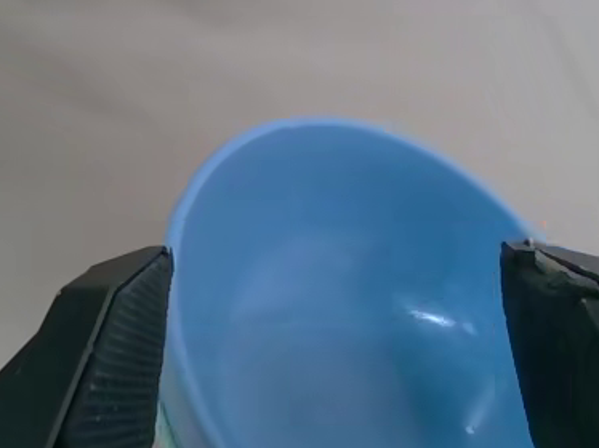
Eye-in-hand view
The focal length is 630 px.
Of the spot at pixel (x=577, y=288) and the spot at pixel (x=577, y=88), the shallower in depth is the spot at pixel (x=577, y=288).
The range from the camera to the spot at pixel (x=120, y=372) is 3in.
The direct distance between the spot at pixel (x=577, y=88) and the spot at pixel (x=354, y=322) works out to 10in.
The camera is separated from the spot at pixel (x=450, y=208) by 8in.
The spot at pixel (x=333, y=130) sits 7in from the camera.
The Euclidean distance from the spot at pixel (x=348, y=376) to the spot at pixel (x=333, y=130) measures 3in.
